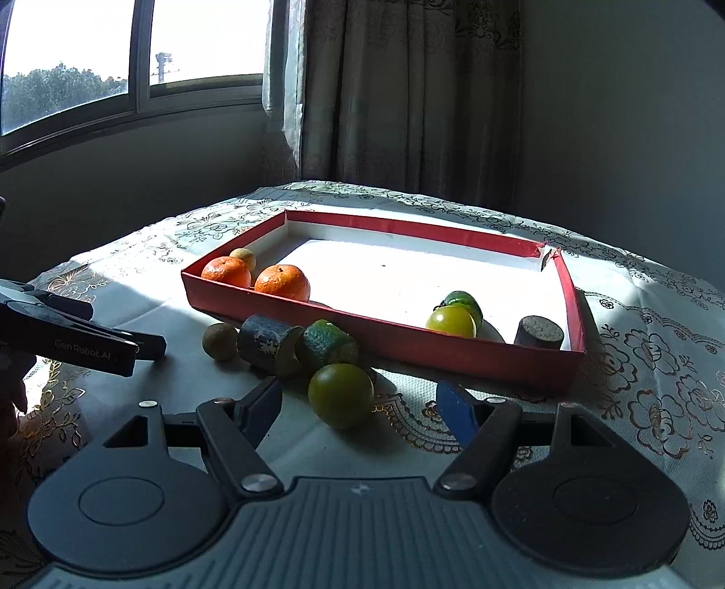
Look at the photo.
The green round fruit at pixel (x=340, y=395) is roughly 0.034 meters across.
